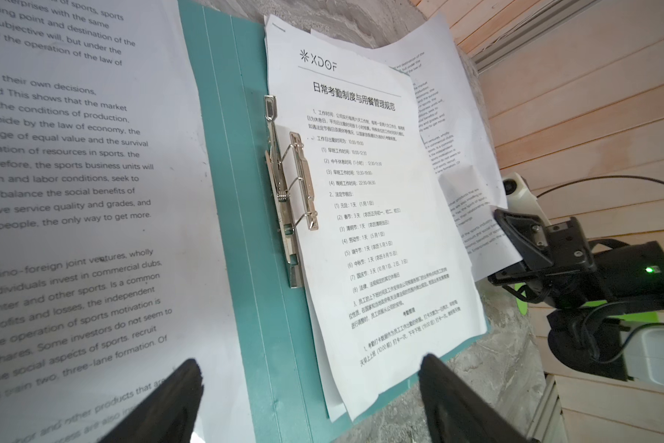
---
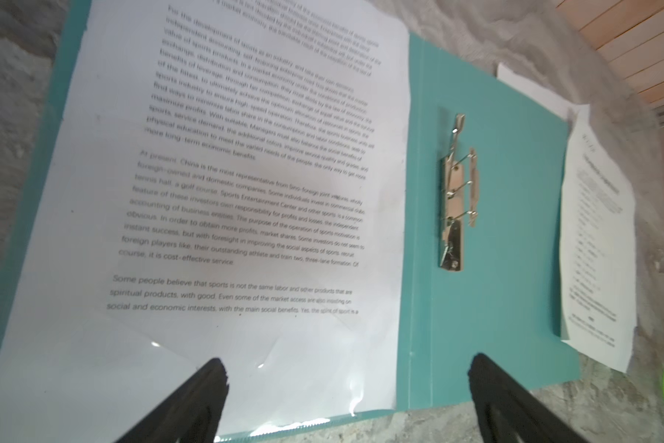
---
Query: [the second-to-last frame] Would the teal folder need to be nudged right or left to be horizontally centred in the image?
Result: Right.
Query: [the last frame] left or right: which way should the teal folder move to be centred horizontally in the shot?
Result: Left.
